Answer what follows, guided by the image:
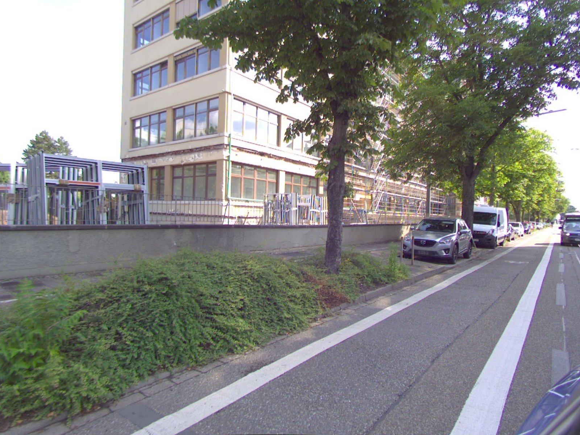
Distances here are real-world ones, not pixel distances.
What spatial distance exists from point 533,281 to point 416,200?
4451cm

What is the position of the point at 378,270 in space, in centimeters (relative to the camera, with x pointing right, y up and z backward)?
(205, -120, -854)

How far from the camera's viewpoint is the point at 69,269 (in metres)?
7.10

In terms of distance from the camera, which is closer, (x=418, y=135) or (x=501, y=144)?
(x=418, y=135)

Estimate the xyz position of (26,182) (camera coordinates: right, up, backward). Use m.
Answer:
(-5.89, 0.76, -7.73)

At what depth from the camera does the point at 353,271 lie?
7.93m

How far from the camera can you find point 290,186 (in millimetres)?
28958

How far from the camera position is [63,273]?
7.09 m

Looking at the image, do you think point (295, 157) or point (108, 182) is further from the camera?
point (295, 157)

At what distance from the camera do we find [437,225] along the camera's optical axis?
53.3 ft

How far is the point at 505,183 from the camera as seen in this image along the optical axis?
93.4 feet

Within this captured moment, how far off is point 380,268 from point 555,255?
12.8 m

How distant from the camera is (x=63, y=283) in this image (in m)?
6.53

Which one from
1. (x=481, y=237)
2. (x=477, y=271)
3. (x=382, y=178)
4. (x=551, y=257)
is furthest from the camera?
(x=382, y=178)

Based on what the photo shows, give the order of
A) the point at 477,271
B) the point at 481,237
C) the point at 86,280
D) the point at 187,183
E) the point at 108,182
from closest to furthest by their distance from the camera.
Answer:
the point at 86,280, the point at 108,182, the point at 477,271, the point at 481,237, the point at 187,183

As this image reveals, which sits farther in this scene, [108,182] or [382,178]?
[382,178]

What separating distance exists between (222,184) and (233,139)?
10.1 ft

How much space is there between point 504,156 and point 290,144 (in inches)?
612

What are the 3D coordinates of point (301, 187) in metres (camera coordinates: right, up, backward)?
(0.90, 2.38, -30.16)

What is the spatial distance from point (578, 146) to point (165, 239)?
24021 mm

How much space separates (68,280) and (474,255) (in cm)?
1587

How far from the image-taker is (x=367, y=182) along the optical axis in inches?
1569

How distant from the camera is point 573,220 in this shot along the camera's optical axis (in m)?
25.6
